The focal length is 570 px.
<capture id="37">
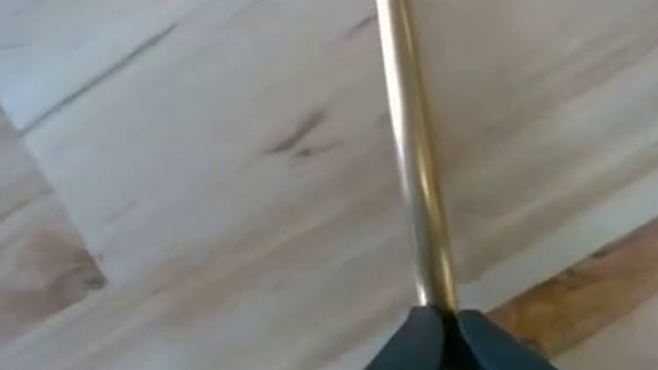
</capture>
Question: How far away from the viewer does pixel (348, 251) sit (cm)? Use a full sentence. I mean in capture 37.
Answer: The z-distance from the camera to pixel (348, 251) is 11.5 cm.

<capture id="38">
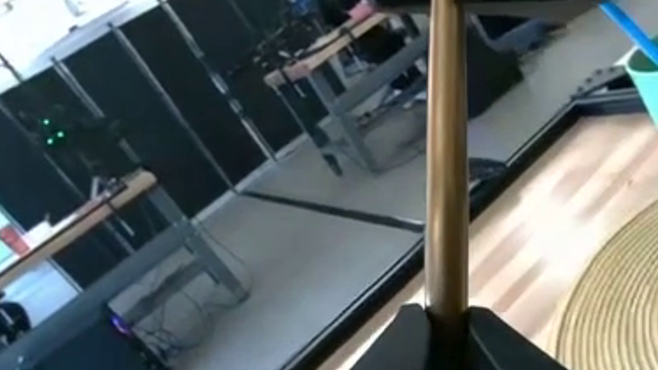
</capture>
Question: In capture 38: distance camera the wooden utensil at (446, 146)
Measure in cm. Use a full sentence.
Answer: The range from the camera to the wooden utensil at (446, 146) is 10.4 cm.

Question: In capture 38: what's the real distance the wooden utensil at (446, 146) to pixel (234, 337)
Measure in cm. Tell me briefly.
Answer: Straight-line distance, the wooden utensil at (446, 146) to pixel (234, 337): 305.8 cm.

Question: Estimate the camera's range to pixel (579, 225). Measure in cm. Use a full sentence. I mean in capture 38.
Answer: Measured from the camera, pixel (579, 225) is 47.0 cm away.

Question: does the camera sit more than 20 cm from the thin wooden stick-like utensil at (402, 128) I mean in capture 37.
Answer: No.

